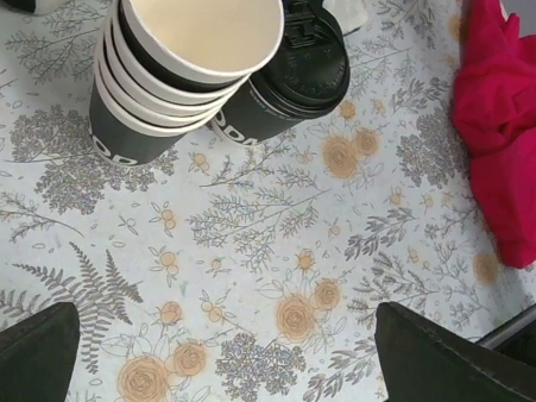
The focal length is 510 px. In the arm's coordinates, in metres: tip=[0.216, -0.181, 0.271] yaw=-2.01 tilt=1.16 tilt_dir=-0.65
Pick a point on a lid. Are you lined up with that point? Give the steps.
Lid: at (306, 73)
Where the gripper would land if it went straight down: (82, 341)
Gap right in the picture ≈ 0.124 m
Gap up in the picture ≈ 0.188 m
Picture right, in the arm's axes = (cos(yaw), sin(yaw)) = (cos(-2.01), sin(-2.01)) = (-0.425, -0.905)
Picture up, in the arm's axes = (-sin(yaw), cos(yaw)) = (0.905, -0.425)
Move = gap right * picture right + gap up * picture up = 0.124 * (-0.425, -0.905) + 0.188 * (0.905, -0.425) = (0.117, -0.192) m
Target = tip + move = (0.216, -0.181) + (0.117, -0.192) = (0.333, -0.373) m
Distance to move = sqrt(0.117^2 + (-0.192)^2) = 0.225 m
Lined up (within 0.02 m)? 0.225 >= 0.02, so no
